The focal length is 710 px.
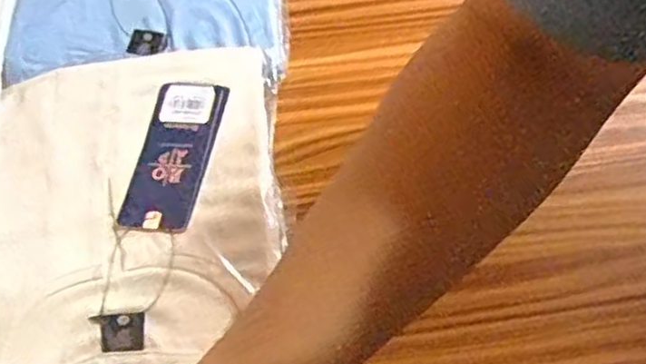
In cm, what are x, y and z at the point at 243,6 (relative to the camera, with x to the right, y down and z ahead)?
(-6.2, -13.8, 56.4)

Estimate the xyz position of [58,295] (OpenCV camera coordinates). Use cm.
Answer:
(-16.0, 6.9, 43.6)

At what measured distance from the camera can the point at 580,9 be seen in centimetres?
28.6

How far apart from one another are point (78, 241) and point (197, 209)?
0.08m

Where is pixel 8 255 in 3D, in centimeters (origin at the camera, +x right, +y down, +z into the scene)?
(-19.8, 4.6, 45.6)

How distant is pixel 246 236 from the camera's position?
0.44m

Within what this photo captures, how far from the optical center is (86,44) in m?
0.56

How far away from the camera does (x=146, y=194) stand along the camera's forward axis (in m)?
0.47

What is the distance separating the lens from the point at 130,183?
467mm

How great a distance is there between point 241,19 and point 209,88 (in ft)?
0.26

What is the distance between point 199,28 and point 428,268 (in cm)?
31.0

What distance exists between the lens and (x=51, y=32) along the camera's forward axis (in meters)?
0.56

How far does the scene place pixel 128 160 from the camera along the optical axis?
478mm

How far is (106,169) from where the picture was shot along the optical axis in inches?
18.83

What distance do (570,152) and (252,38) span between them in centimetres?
28.6

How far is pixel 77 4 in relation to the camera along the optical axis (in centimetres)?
57.6
